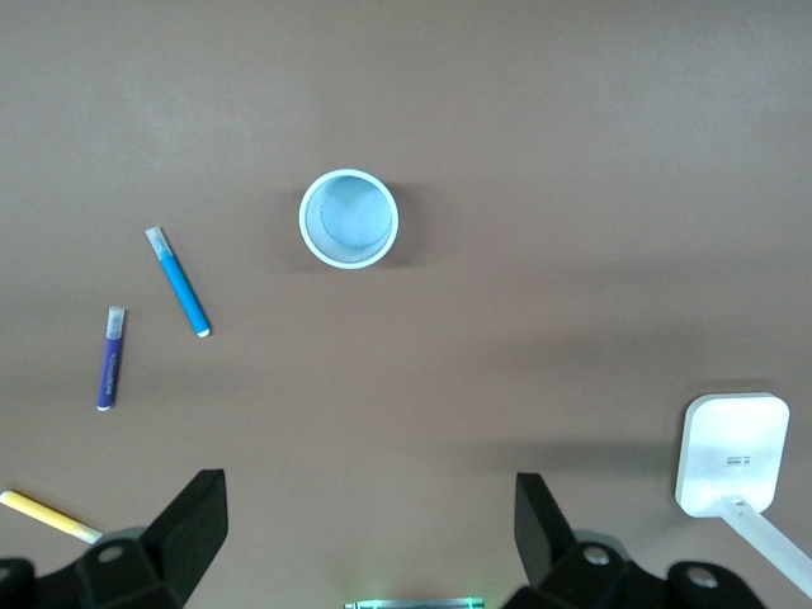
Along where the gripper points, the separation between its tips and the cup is 39 cm.
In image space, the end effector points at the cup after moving up.
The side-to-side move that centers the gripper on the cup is 5 cm to the left.
